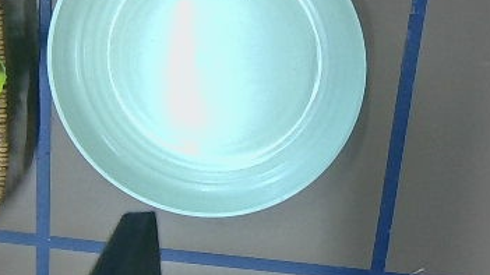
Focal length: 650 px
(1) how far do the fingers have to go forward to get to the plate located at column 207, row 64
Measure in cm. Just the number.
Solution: 26.4
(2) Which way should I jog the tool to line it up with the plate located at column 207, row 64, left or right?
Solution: left
